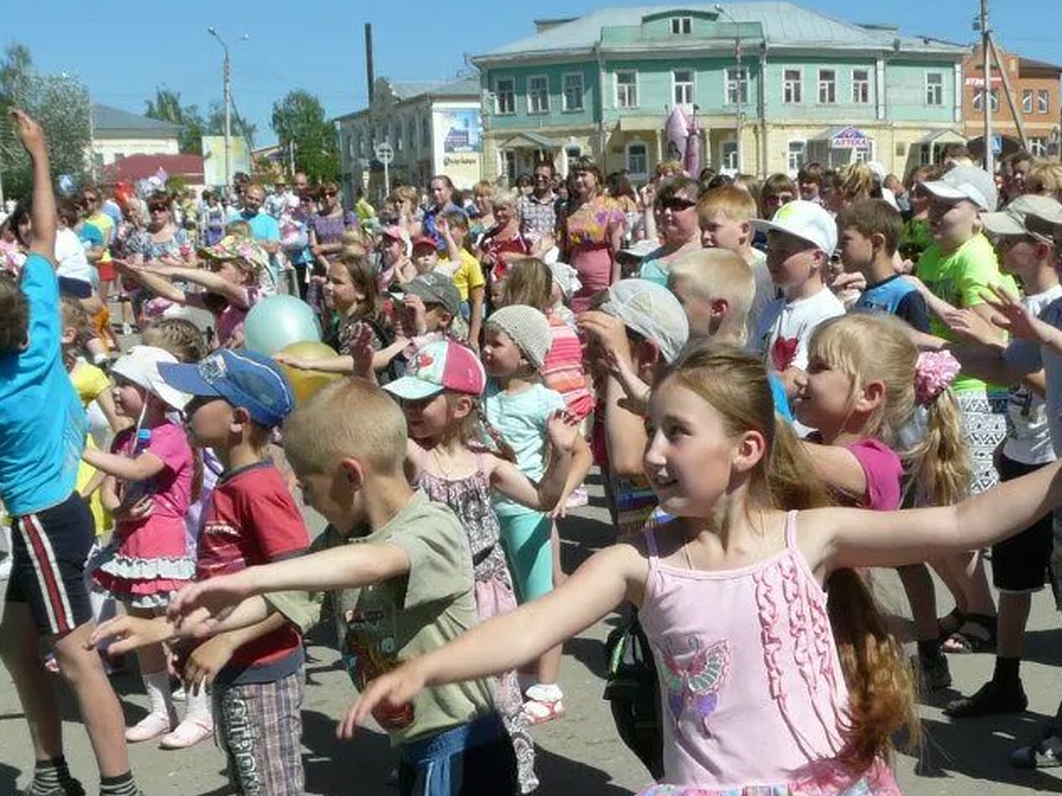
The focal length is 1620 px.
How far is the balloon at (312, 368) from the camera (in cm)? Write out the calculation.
Edges: (294, 396), (350, 360)
Physical span ~ 27.1 cm
Span in pixels = sqrt((350 - 294)**2 + (396 - 360)**2) = 67 px
Depth = focal length * physical span / span in pixels = 1620 * 27.1 / 67 = 655.3 cm
